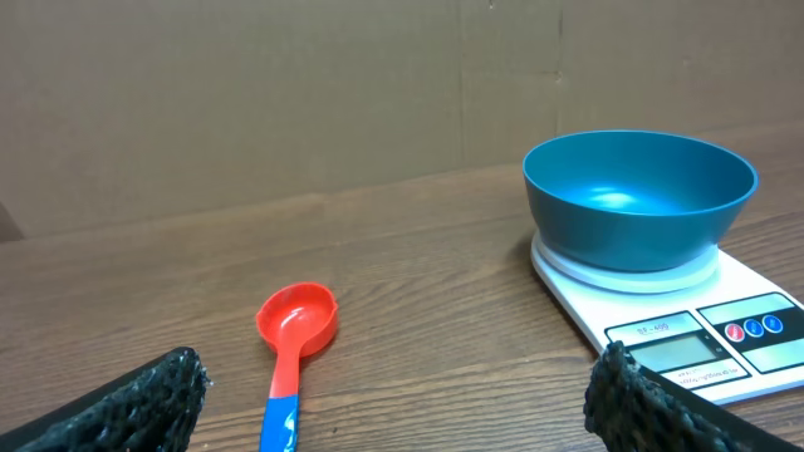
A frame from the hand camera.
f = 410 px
[request] To keep clear of the blue handle, which way should the gripper head, left or right, from the camera's view?
[reply] right
[request] After spinning the image a half circle, would the blue handle lie right or left of centre?
[reply] right
